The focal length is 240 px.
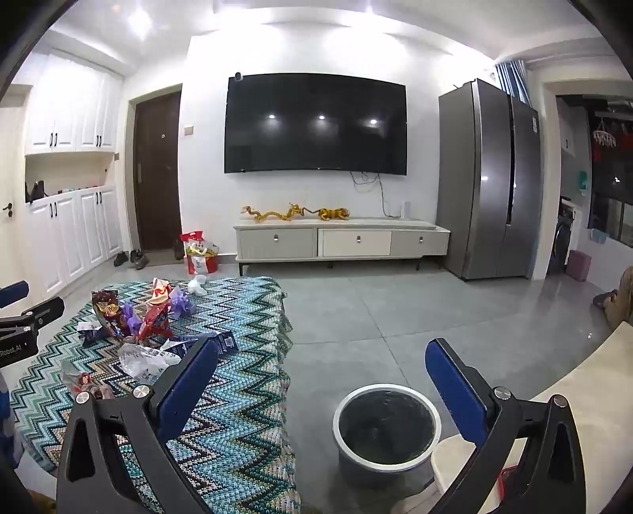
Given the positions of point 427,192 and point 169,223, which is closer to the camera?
point 427,192

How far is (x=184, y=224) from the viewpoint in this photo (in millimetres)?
1962

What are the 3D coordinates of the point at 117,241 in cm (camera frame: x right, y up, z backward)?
(-252.7, 35.5, -222.5)

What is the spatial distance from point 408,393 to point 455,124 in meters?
2.152

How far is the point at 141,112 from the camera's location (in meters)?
1.929

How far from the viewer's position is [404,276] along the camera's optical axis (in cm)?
192.1

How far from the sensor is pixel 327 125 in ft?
5.714

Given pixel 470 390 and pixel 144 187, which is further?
pixel 144 187

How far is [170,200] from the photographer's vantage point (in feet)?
7.898

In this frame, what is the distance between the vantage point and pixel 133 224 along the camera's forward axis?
7.740 ft

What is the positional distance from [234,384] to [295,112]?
1979 mm

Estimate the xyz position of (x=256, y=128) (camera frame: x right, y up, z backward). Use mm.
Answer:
(-526, 1142, -1681)

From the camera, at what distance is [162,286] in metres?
0.519

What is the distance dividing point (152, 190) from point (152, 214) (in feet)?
0.972

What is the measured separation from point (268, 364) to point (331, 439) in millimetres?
509

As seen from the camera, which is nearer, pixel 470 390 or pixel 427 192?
pixel 470 390

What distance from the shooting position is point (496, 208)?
62.34 inches

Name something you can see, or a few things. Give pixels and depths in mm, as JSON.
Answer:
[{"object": "bin", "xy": [387, 427], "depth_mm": 553}]
